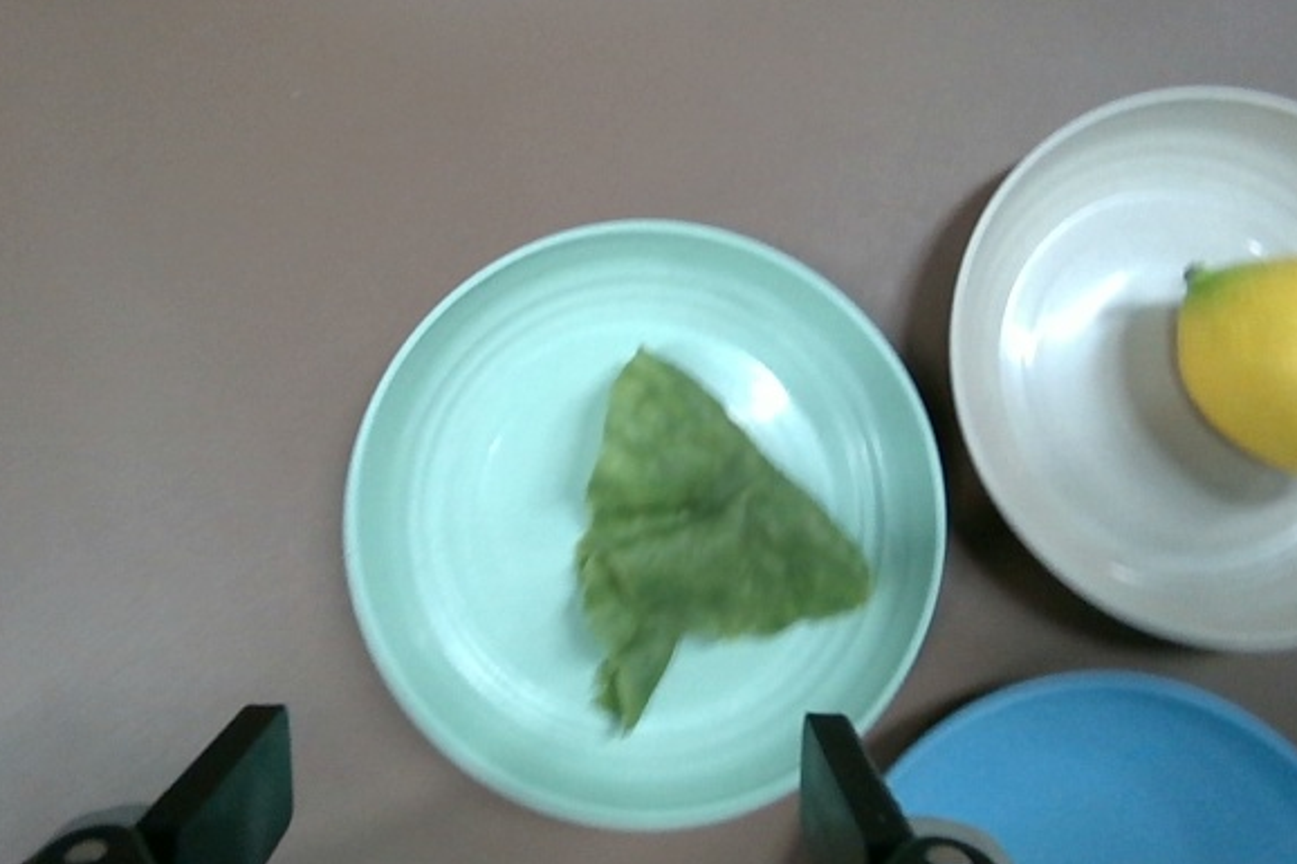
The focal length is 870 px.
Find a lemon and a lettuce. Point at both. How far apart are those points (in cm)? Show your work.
Lemon: at (1250, 360), depth: about 28.0 cm
Lettuce: at (707, 528), depth: about 29.1 cm
Offset in the image plane: about 18.4 cm
Depth offset = 29.1 - 28.0 = 1.1 cm
Straight-line distance = sqrt(offset in the image plane^2 + depth offset^2) = sqrt(18.4^2 + 1.1^2) = 18.4 cm
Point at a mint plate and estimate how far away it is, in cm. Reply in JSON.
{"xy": [465, 550], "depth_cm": 29.9}
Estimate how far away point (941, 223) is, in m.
0.328
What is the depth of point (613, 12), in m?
0.331
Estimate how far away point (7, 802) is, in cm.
29.4
